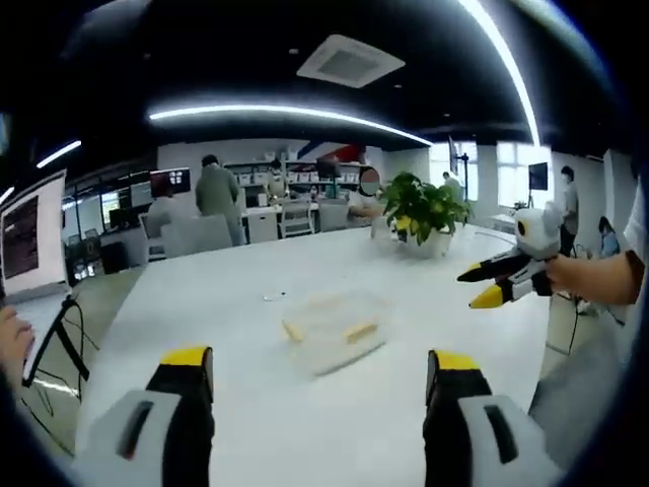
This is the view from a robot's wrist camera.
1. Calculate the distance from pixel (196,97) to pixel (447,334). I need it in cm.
~433.9 centimetres
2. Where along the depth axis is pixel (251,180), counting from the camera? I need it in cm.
~513.2 centimetres
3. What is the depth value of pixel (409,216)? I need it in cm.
~71.4 centimetres
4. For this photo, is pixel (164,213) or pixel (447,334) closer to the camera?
pixel (447,334)
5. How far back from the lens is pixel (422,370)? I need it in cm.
~27.3 centimetres
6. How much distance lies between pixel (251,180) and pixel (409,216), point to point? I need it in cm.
~519.5 centimetres
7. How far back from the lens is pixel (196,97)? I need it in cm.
~252.3 centimetres
